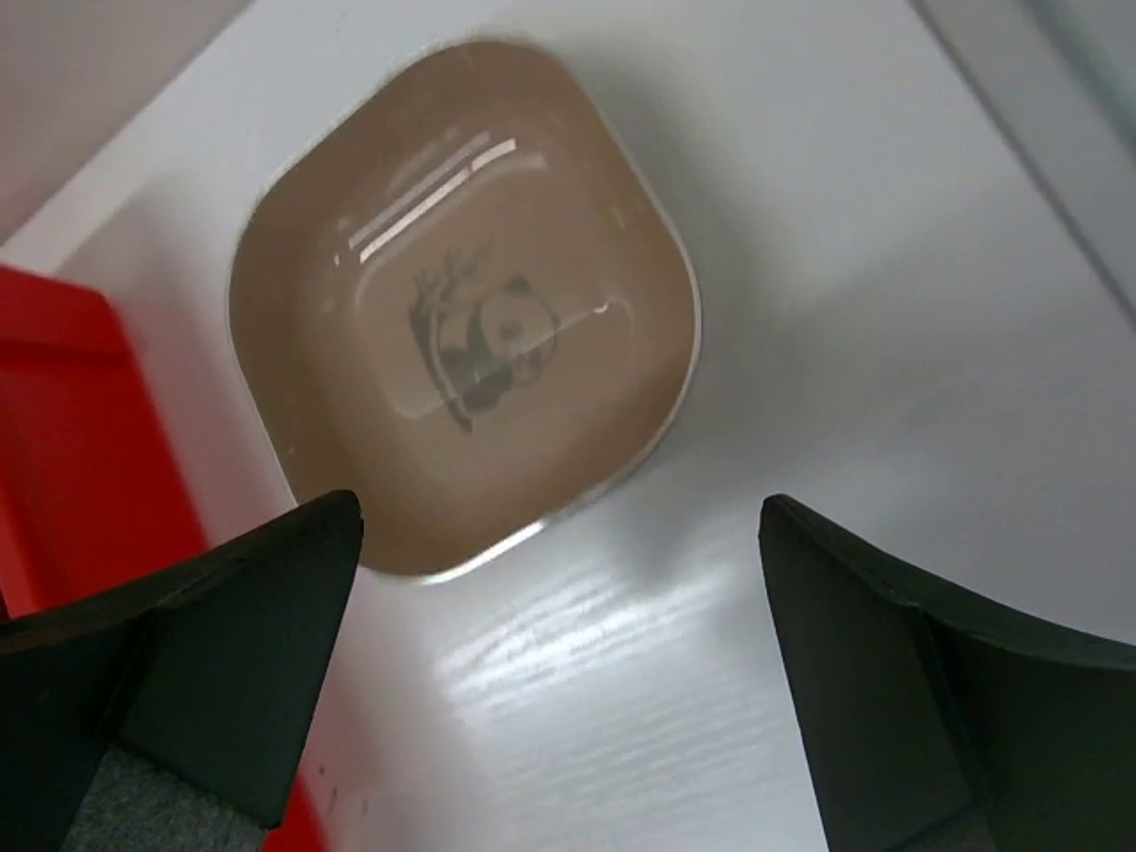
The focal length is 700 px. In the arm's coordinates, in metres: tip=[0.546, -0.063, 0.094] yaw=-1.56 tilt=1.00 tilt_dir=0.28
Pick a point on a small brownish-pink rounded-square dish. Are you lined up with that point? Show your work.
Small brownish-pink rounded-square dish: pixel (464, 300)
Going straight down, the gripper lands at: (654, 499)
Offset right in the image ≈ -0.065 m
Offset up in the image ≈ 0.067 m
Image right, in the arm's axes = (cos(yaw), sin(yaw)) = (cos(-1.56), sin(-1.56)) = (0.011, -1.000)
Image up, in the arm's axes = (-sin(yaw), cos(yaw)) = (1.000, 0.011)
Move = offset right * image right + offset up * image up = -0.065 * (0.011, -1.000) + 0.067 * (1.000, 0.011) = (0.066, 0.066) m
New position = tip + move = (0.546, -0.063) + (0.066, 0.066) = (0.612, 0.003) m
Length of the move = sqrt(0.066^2 + 0.066^2) = 0.093 m
Lined up (within 0.02 m)? 0.093 >= 0.02, so no
